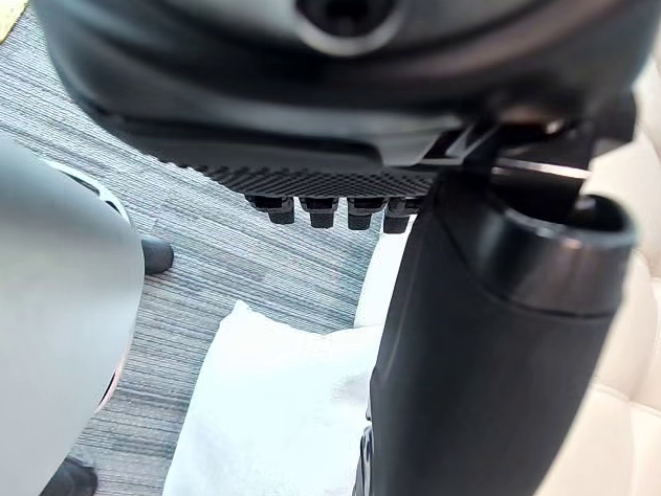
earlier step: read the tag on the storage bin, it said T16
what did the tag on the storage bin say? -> it said T16
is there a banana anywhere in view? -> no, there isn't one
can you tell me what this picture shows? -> a close-up of black gripper parts over a grey streaky floor, with something white and soft-looking below, a pale padded surface on the right and a smooth grey object on the left.
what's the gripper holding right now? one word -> nothing
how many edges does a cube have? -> twelve edges
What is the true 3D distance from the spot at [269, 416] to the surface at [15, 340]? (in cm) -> 23.9 centimeters.
